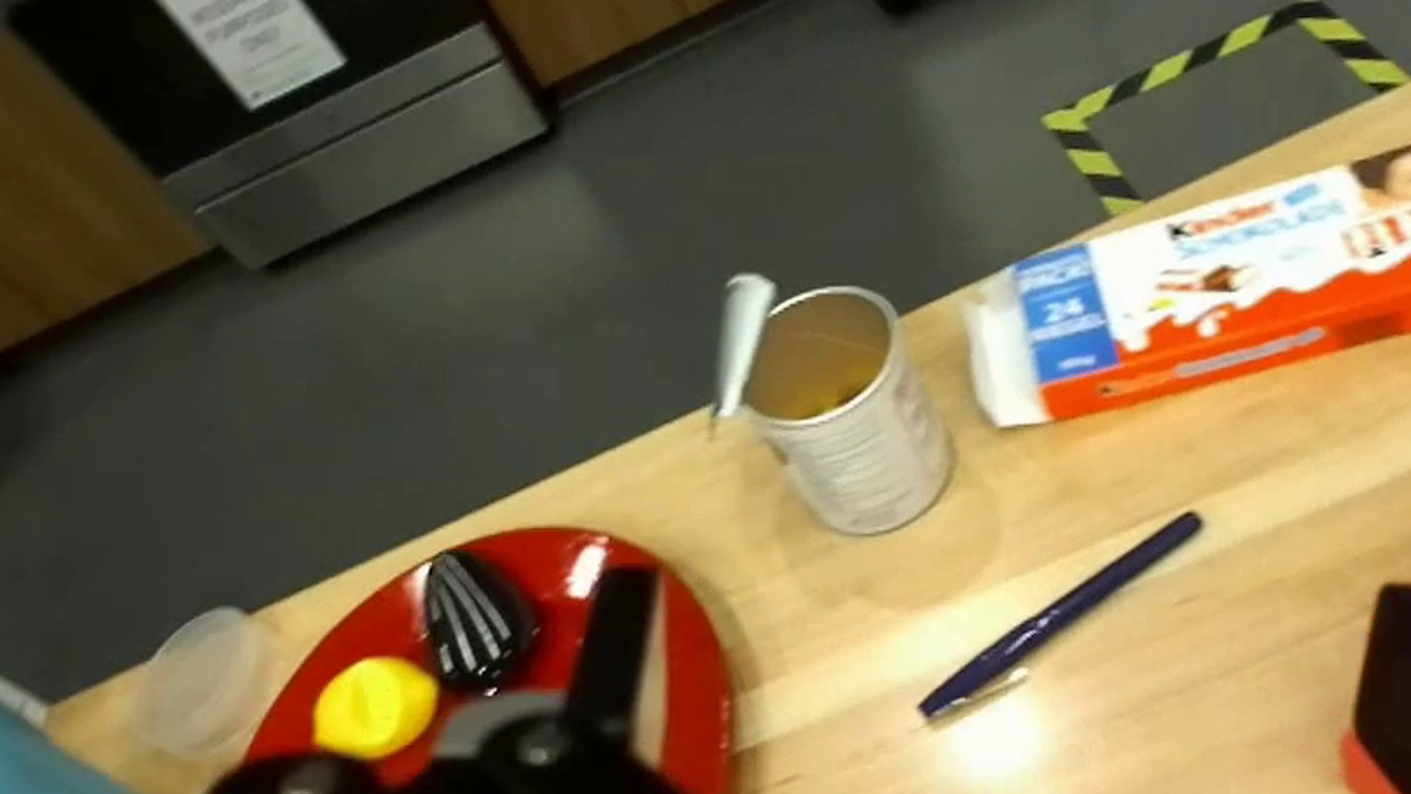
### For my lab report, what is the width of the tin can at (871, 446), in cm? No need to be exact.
Looks like 10 centimetres.

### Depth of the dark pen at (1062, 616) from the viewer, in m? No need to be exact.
The camera is 0.54 metres from the dark pen at (1062, 616).

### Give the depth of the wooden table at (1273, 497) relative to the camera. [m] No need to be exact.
Roughly 0.54 metres from the viewpoint.

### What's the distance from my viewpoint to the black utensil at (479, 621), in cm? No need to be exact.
Approximately 62 centimetres.

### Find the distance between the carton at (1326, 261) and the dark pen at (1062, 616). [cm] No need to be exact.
Around 20 centimetres.

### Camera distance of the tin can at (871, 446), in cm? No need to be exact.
55 centimetres from the camera.

